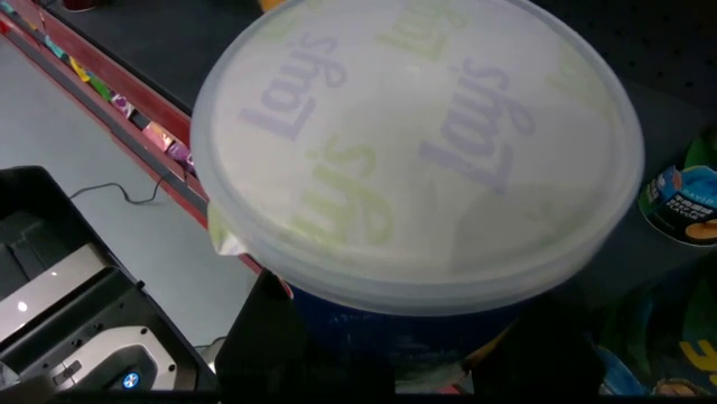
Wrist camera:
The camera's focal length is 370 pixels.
pixel (691, 92) depth from viewpoint	34.2 cm
pixel (186, 37) z distance from camera	47.5 cm
pixel (191, 284) depth value	127.2 cm
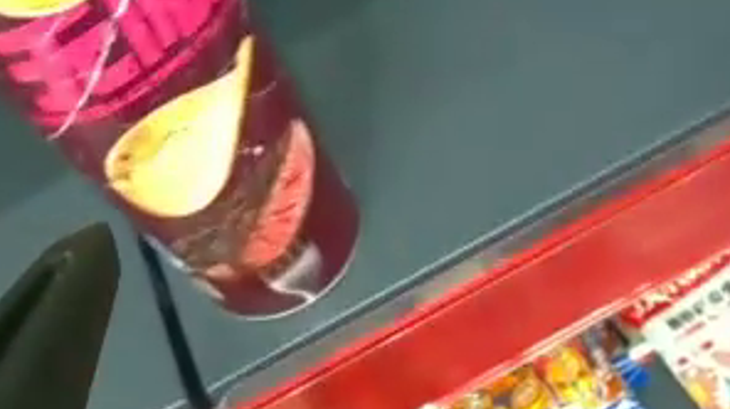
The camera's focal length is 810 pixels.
pixel (694, 80) depth from viewpoint	28.9 cm
pixel (270, 65) z distance from camera	22.9 cm
pixel (292, 1) depth value	37.9 cm
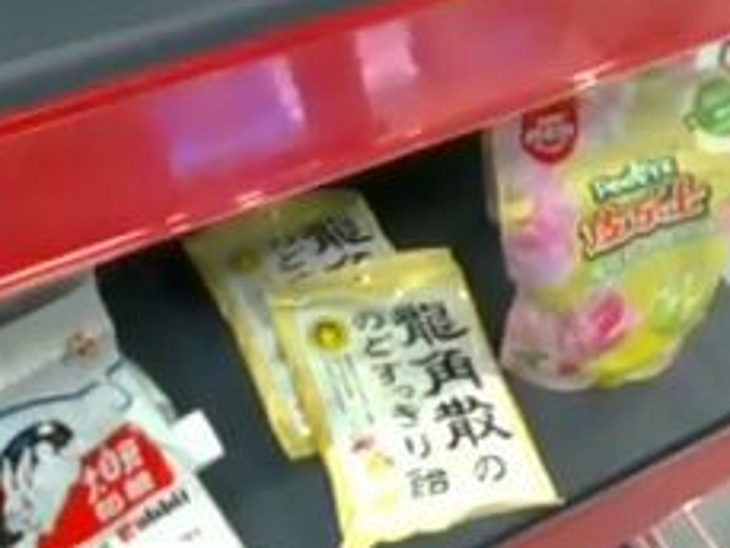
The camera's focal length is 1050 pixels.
pixel (329, 438) depth from viewpoint	62.9 cm
pixel (291, 342) z distance from camera	66.6 cm
pixel (90, 520) depth value	57.3 cm
